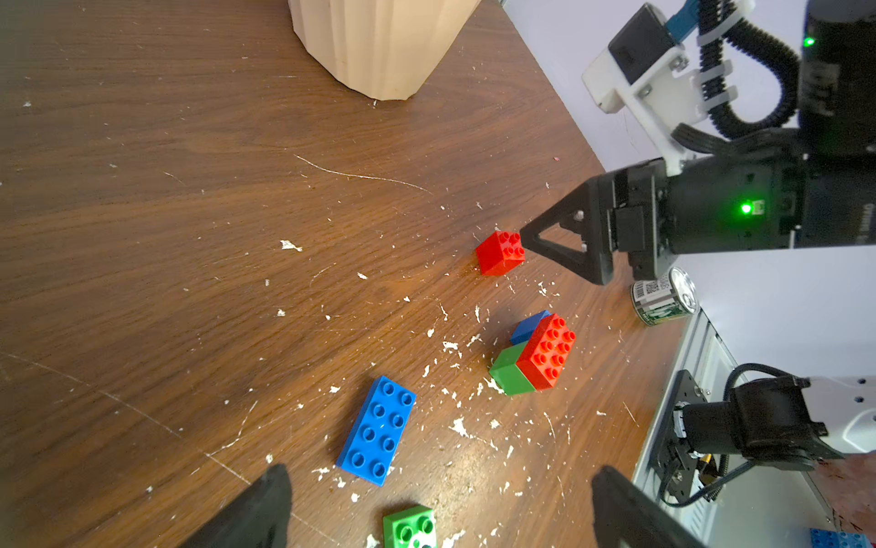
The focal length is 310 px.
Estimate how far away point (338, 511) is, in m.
0.206
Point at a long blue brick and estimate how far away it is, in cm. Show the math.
Position in the image: (366, 457)
Edges: (356, 419), (400, 439)
Apparent span = sqrt((400 - 356)^2 + (439 - 419)^2) = 48 px
Actual span ≈ 3.4 cm
Depth = focal length * actual span / apparent span = 310 * 3.4 / 48 = 22.0 cm
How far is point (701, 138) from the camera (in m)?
0.178
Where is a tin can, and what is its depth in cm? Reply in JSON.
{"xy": [664, 299], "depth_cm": 45.9}
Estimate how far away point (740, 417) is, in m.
0.362
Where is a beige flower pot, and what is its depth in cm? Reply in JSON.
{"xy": [381, 42], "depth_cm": 28.3}
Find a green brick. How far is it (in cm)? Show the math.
Position in the image: (409, 528)
Edges: (383, 526), (435, 526)
Apparent span = 435 - 383 = 52 px
Actual span ≈ 3.5 cm
Depth = focal length * actual span / apparent span = 310 * 3.5 / 52 = 20.9 cm
